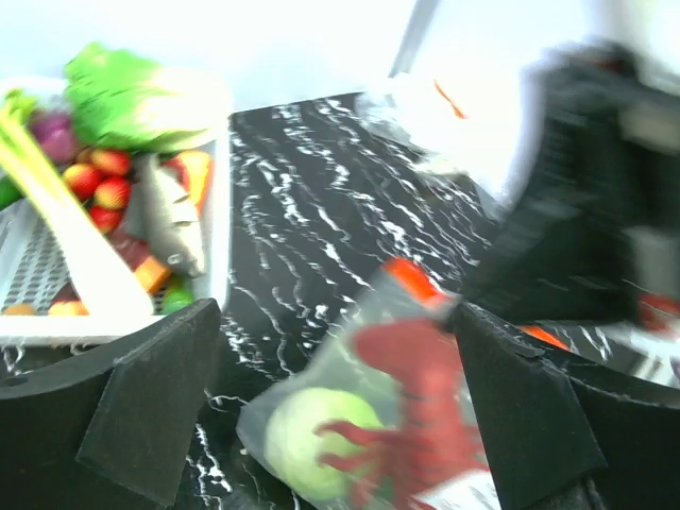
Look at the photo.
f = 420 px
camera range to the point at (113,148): 469 millimeters
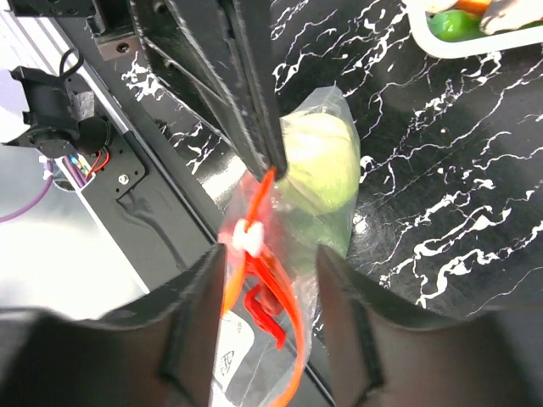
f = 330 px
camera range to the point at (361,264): 431 millimeters
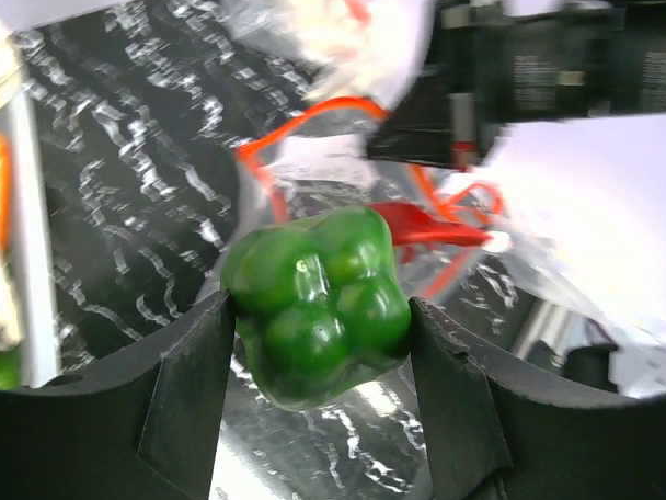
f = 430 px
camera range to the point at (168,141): 528 millimeters
